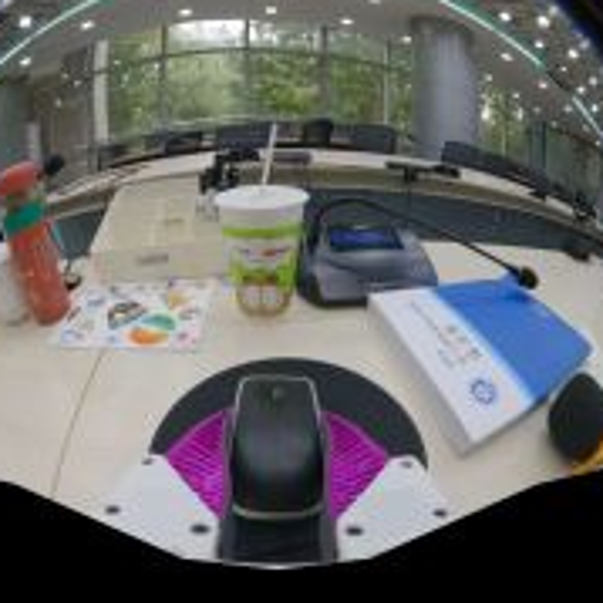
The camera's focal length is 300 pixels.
the spot at pixel <176, 328> distance to camera: 31.0cm
the spot at pixel <176, 328> distance from the spot at pixel <490, 314>: 37.6cm
the spot at pixel <75, 149> depth estimate: 331.3cm
depth of the spot at pixel <490, 314>: 31.2cm
distance from camera to the spot at pixel <328, 409>: 23.1cm
